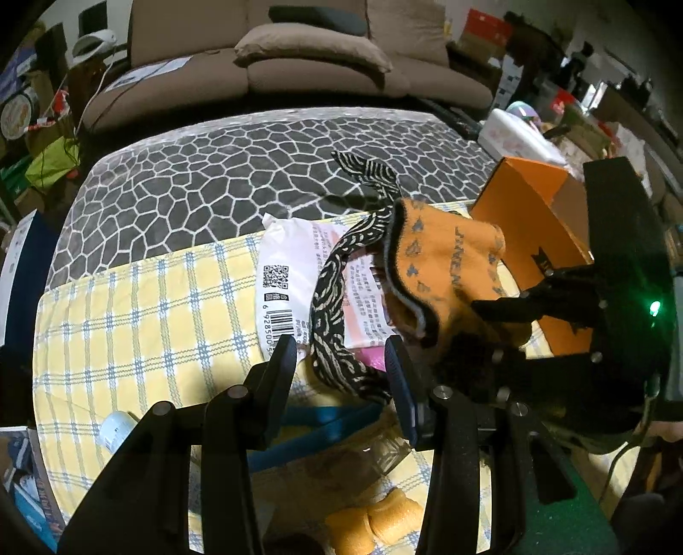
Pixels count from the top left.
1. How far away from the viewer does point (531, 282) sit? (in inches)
9 inches
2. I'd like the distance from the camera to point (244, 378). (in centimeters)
16 centimeters
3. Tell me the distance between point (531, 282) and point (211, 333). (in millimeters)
310 millimeters
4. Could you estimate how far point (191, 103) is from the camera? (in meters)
0.60 meters
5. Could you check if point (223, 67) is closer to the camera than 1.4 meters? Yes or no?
yes
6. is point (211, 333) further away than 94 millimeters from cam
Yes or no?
yes
